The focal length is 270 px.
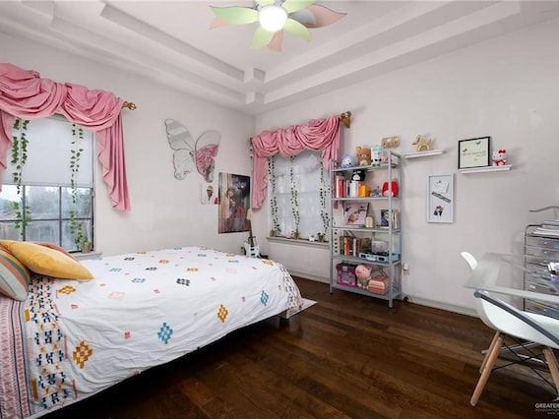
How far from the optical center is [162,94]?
3587mm

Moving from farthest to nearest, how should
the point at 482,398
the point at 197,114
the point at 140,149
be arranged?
1. the point at 197,114
2. the point at 140,149
3. the point at 482,398

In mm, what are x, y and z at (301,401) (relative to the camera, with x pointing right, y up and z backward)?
(130, -1149, -1602)

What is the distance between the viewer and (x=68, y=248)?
290 cm

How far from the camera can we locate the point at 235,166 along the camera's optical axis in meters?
4.51

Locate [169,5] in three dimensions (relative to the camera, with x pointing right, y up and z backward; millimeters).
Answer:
(-1009, 1873, -2447)

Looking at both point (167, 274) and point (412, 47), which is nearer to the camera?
point (167, 274)

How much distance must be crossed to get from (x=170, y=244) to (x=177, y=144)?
140 cm

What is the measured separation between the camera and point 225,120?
14.3 ft

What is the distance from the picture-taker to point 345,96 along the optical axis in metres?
3.72

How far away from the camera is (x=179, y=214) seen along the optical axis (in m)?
3.78

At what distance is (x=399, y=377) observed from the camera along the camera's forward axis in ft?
5.99

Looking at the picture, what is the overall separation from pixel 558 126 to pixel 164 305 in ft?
11.7

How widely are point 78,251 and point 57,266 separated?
1567mm

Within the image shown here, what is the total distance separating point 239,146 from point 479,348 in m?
3.99

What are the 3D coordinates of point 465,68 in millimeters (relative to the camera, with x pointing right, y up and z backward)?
(1946, 1476, -2825)

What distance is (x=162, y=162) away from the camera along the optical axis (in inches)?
141

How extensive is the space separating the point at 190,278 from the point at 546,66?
3.62 meters

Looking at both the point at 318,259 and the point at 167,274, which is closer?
the point at 167,274

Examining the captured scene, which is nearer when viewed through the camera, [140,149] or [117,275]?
[117,275]

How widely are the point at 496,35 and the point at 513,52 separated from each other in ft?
0.76

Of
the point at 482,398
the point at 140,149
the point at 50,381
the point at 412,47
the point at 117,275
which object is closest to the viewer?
the point at 50,381

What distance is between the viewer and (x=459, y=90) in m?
2.87
